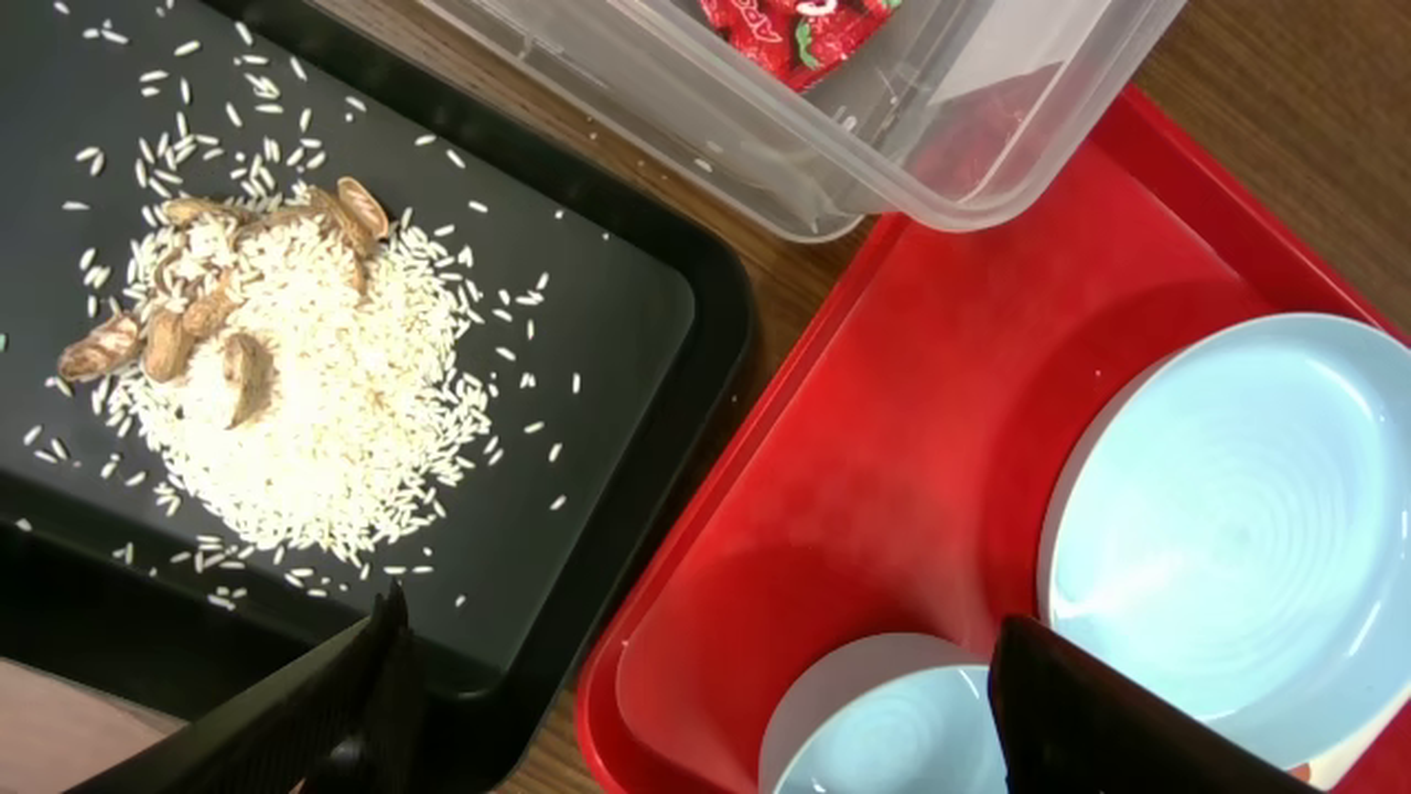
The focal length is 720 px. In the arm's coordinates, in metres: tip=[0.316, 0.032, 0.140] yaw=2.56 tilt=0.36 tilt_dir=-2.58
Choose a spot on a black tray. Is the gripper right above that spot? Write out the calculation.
Black tray: pixel (111, 627)
Spot straight below the gripper: (634, 447)
Error right in the image ≈ -0.153 m
Error up in the image ≈ -0.048 m
Image right, in the arm's axes = (cos(yaw), sin(yaw)) = (cos(2.56), sin(2.56)) = (-0.836, 0.549)
Image up, in the arm's axes = (-sin(yaw), cos(yaw)) = (-0.549, -0.836)
Move = error right × image right + error up × image up = -0.153 × (-0.836, 0.549) + (-0.048) × (-0.549, -0.836) = (0.154, -0.044) m
Goal = tip + move = (0.316, 0.032) + (0.154, -0.044) = (0.470, -0.012) m
Length of the move = √(0.154² + (-0.044)²) = 0.160 m
Lined up (within 0.02 m)? 0.160 ≥ 0.02, so no
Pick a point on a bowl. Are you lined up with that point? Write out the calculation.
Bowl: pixel (885, 720)
Spot straight below the gripper: (634, 447)
Error right in the image ≈ 0.094 m
Error up in the image ≈ -0.109 m
Image right, in the arm's axes = (cos(yaw), sin(yaw)) = (cos(2.56), sin(2.56)) = (-0.836, 0.549)
Image up, in the arm's axes = (-sin(yaw), cos(yaw)) = (-0.549, -0.836)
Move = error right × image right + error up × image up = 0.094 × (-0.836, 0.549) + (-0.109) × (-0.549, -0.836) = (-0.019, 0.143) m
Goal = tip + move = (0.316, 0.032) + (-0.019, 0.143) = (0.297, 0.175) m
Length of the move = √((-0.019)² + 0.143²) = 0.144 m
Lined up (within 0.02 m)? 0.144 ≥ 0.02, so no
